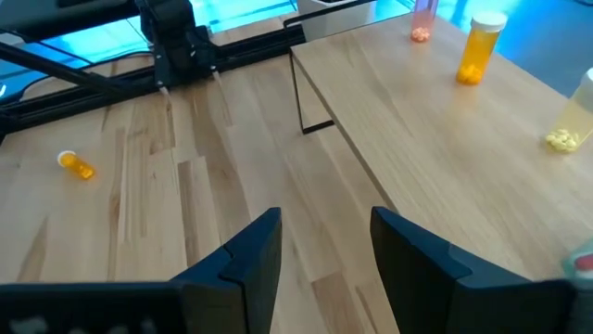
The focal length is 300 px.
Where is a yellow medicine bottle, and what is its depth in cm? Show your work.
Position in the image: (488, 21)
Edges: (467, 42), (491, 52)
Span in the image = √((491 − 467)² + (52 − 42)²) = 26 px
Physical span ≈ 2.4 cm
Distance = focal length × physical span / span in the image = 300 × 2.4 / 26 = 27.7 cm
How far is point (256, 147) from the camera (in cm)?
47.6
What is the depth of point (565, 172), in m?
0.221
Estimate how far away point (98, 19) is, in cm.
81.3
